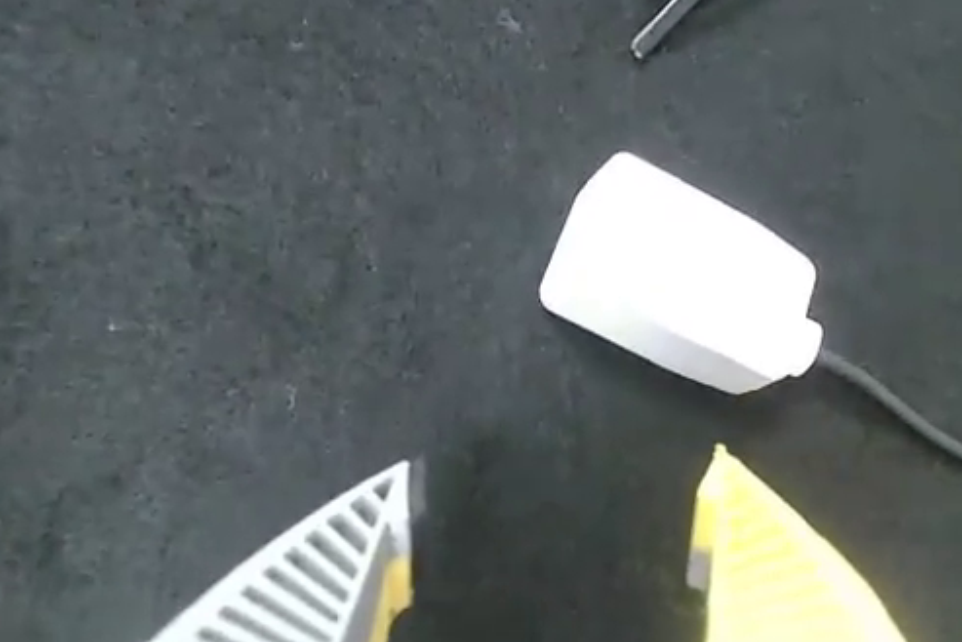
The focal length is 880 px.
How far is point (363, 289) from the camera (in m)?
0.17
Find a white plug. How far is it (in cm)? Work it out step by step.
Pixel: (660, 270)
Edge pixels: (567, 221), (818, 346)
Apparent span = √((818 − 567)² + (346 − 221)²) = 280 px
Real span ≈ 5.6 cm
Distance = focal length × real span ÷ apparent span = 880 × 5.6 ÷ 280 = 17.6 cm
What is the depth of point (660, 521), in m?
0.17
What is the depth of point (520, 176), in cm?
18.9
